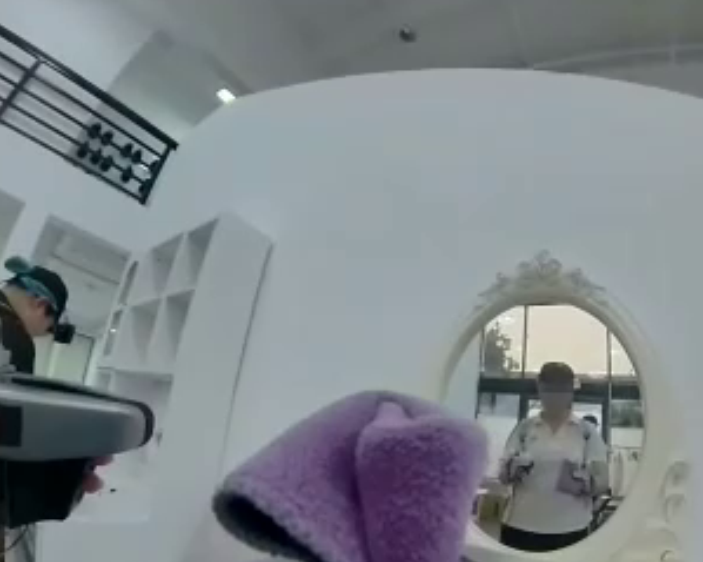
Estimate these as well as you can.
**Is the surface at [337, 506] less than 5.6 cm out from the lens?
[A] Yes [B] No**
[B]

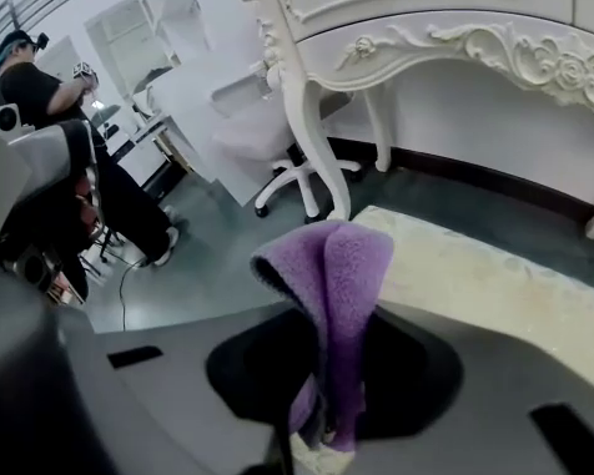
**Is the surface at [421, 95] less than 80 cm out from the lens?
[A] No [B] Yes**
[B]

